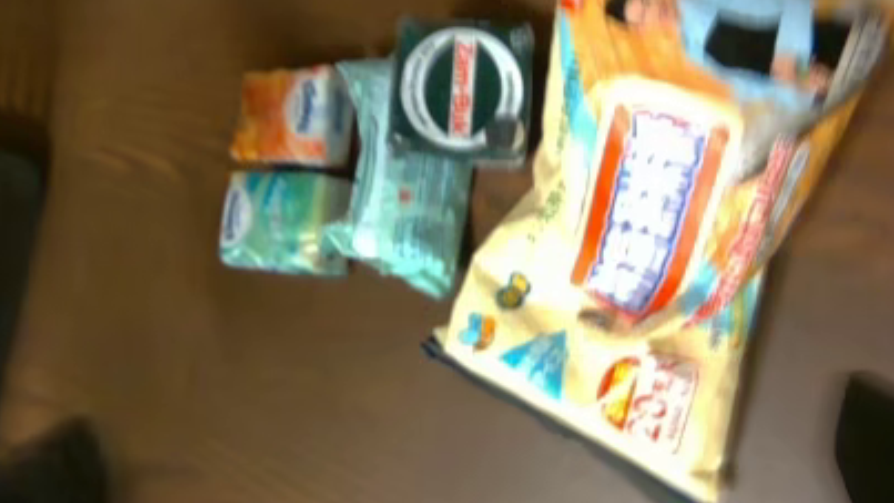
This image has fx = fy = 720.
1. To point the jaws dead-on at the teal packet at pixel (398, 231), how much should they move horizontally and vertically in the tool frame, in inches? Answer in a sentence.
The in-plane displacement from the gripper axis to the teal packet at pixel (398, 231) amounts to 1.0 in left and 3.4 in down.
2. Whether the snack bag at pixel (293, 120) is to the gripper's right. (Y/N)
N
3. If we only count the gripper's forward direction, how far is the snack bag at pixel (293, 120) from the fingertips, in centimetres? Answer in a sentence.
The remaining forward travel before the fingers are even with the snack bag at pixel (293, 120) is 29.7 cm.
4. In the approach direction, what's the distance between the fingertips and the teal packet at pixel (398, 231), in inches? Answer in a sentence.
Counting only the direction the gripper points, the teal packet at pixel (398, 231) is ahead of the jaw tips by 9.0 in.
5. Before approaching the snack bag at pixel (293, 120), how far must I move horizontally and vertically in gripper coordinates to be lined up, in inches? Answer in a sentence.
The in-plane displacement from the gripper axis to the snack bag at pixel (293, 120) amounts to 3.4 in left and 2.2 in down.
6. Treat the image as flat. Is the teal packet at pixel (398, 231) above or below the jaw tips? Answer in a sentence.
In the image, the teal packet at pixel (398, 231) is above the jaw tips.
